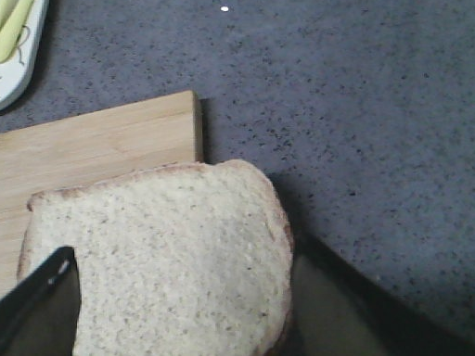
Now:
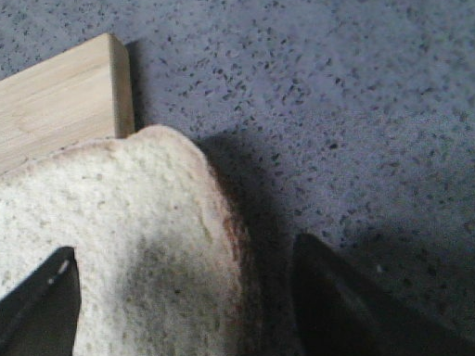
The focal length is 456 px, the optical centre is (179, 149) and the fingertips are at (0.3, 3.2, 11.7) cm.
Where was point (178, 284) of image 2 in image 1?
[249, 264]
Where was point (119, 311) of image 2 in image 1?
[205, 277]
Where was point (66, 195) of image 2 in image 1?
[165, 197]
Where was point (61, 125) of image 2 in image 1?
[150, 150]
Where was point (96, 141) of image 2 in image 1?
[191, 164]
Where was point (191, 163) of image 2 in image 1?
[262, 187]
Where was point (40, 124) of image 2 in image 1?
[132, 147]
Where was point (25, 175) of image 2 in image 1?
[132, 180]
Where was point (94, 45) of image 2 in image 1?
[180, 97]
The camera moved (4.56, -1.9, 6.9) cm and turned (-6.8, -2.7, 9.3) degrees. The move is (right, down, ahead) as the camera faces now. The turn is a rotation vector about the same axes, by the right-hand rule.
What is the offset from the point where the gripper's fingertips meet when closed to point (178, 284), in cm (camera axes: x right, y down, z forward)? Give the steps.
In image 1: (249, 264)
Lens distortion: small
Corrected for the turn = (249, 264) rotated by (6.8, 2.7, -9.3) degrees = (283, 195)
Parallax in x = 283 - 178 = 105 px
Pixels from centre = 283 - 179 = 104 px
Depth = (focal length × move right - pixels from centre × move ahead) / parallax = (456 × 4.56 - 104 × 6.9) / 105 = (2079.36 - 717.6) / 105 = 1361.76 / 105 = 13.0 cm
Right of the camera = (x - centre x) × depth / focal length = (178 - 179) × 13.0 / 456 = 0.0 cm
Down from the camera = (y - centre y) × depth / focal length = (284 - 149) × 13.0 / 456 = 3.8 cm
From the fingertips = (right, down, depth) - fingertips = (0.0, 3.8, 13.0) - (0.3, 3.2, 11.7) = (-0.3, 0.6, 1.3) cm
If I closed now, would that point be between the fingertips? maybe
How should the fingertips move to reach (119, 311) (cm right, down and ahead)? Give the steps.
In image 1: (205, 277)
Lens distortion: small
Corrected for the turn = (205, 277) rotated by (6.8, 2.7, -9.3) degrees = (241, 213)
Parallax in x = 241 - 119 = 122 px
Pixels from centre = 241 - 179 = 62 px
Depth = (focal length × move right - pixels from centre × move ahead) / parallax = (456 × 4.56 - 62 × 6.9) / 122 = (2079.36 - 427.8) / 122 = 1651.56 / 122 = 13.5 cm
Right of the camera = (x - centre x) × depth / focal length = (119 - 179) × 13.5 / 456 = -1.8 cm
Down from the camera = (y - centre y) × depth / focal length = (311 - 149) × 13.5 / 456 = 4.8 cm
From the fingertips = (right, down, depth) - fingertips = (-1.8, 4.8, 13.5) - (0.3, 3.2, 11.7) = (-2.1, 1.6, 1.8) cm
If I closed now, would that point be between the fingertips? no
